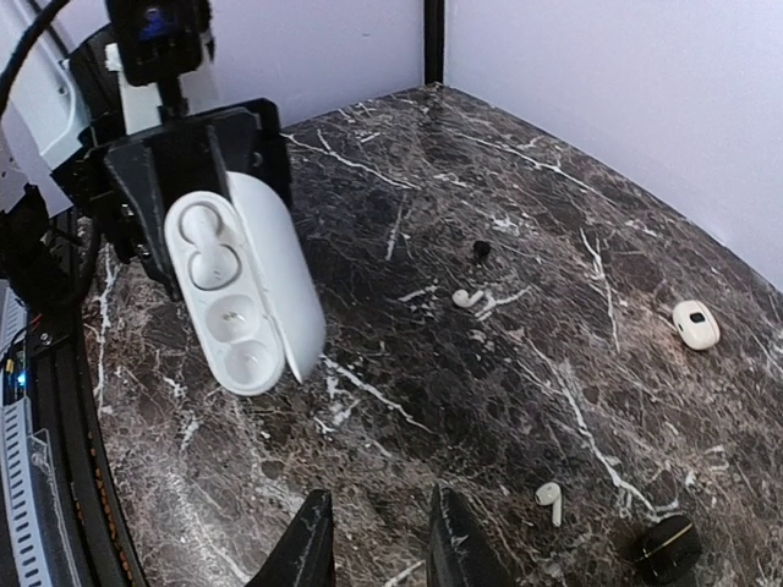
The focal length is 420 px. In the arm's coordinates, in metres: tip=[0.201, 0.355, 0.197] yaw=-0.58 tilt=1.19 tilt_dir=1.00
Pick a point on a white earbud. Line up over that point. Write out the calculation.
White earbud: at (547, 495)
Going straight down, the gripper lands at: (389, 571)
Gap right in the picture ≈ 0.110 m
Gap up in the picture ≈ 0.043 m
Picture right, in the arm's axes = (cos(yaw), sin(yaw)) = (cos(-0.58), sin(-0.58)) = (0.836, -0.548)
Picture up, in the arm's axes = (-sin(yaw), cos(yaw)) = (0.548, 0.836)
Move = gap right × picture right + gap up × picture up = 0.110 × (0.836, -0.548) + 0.043 × (0.548, 0.836) = (0.116, -0.024) m
Target = tip + move = (0.201, 0.355) + (0.116, -0.024) = (0.317, 0.331) m
Distance to move = √(0.116² + (-0.024)²) = 0.118 m
Lined up to begin with (within 0.02 m)? 0.118 ≥ 0.02, so no
